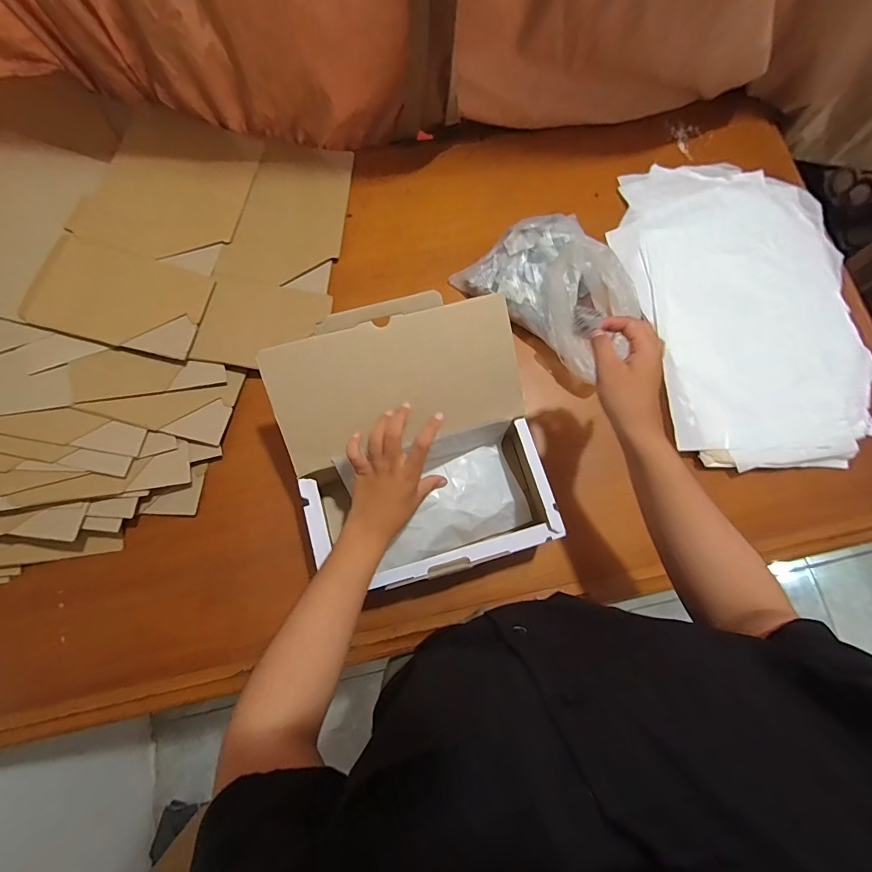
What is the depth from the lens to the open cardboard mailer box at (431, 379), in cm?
49.3
